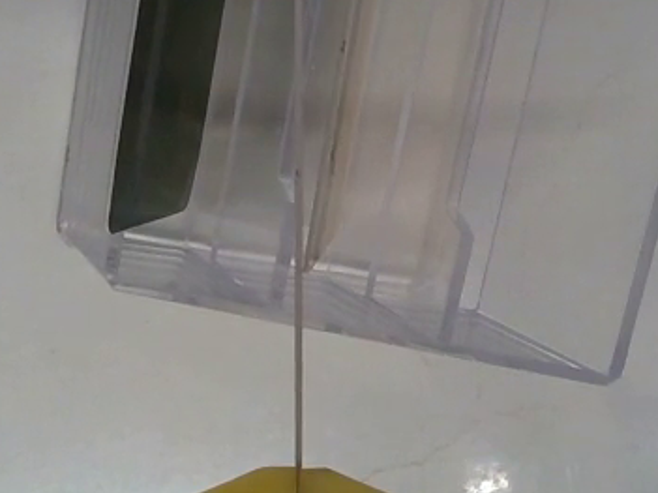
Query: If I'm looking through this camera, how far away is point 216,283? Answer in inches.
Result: 7.6 in
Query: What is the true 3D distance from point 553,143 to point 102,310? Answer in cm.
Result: 12.7 cm
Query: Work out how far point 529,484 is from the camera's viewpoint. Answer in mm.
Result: 218 mm
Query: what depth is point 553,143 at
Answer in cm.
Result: 20.0 cm
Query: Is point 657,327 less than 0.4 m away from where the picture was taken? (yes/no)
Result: yes
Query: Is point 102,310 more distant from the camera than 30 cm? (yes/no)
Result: no
